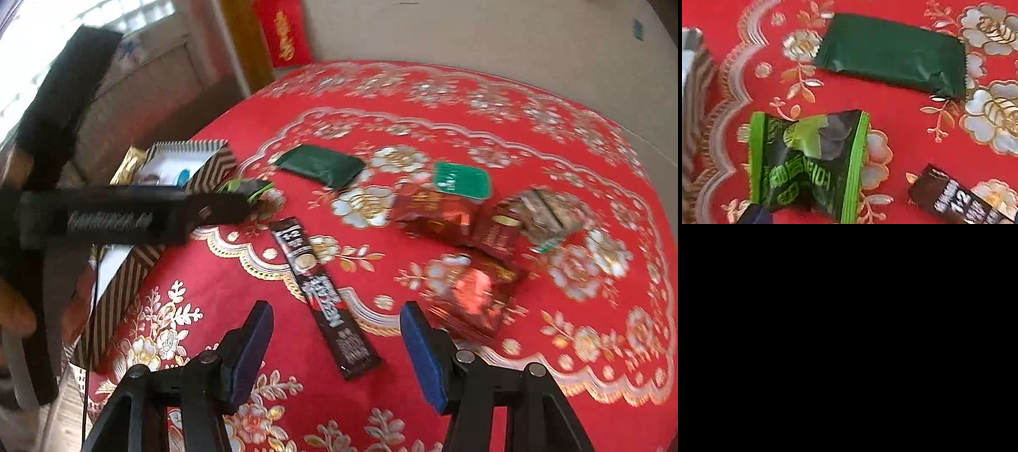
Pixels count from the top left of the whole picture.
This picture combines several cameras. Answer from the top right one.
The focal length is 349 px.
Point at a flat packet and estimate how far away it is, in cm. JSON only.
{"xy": [894, 61], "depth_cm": 21.6}
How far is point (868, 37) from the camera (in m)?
0.22
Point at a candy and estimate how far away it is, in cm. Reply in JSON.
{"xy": [809, 165], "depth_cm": 15.4}
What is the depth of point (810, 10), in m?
0.24
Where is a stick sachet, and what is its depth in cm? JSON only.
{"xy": [970, 219], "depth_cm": 17.2}
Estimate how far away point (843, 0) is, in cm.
24.9
